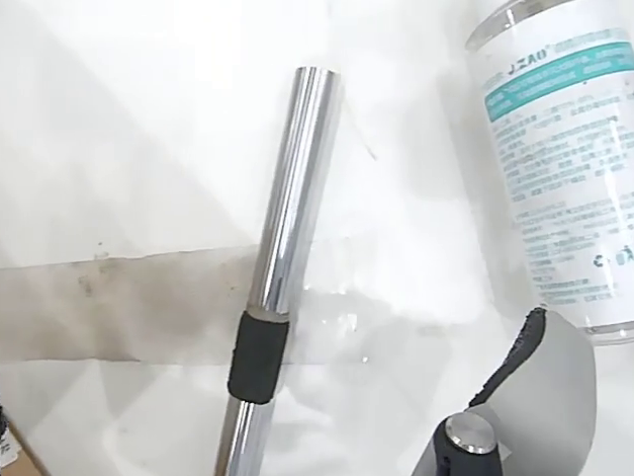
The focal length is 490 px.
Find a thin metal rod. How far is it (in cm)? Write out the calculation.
Location: (291, 200)
Edges: (237, 333), (286, 344)
Size in the image = sqrt((286 - 237)^2 + (344 - 333)^2) = 50 px
Physical size: about 1.9 cm
Distance from the camera = focal length * physical size / size in the image = 490 * 1.9 / 50 = 18.6 cm
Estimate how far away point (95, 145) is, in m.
0.223
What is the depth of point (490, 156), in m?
0.164
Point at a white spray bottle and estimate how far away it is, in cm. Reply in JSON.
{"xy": [579, 178], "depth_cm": 12.1}
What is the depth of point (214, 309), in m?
0.207
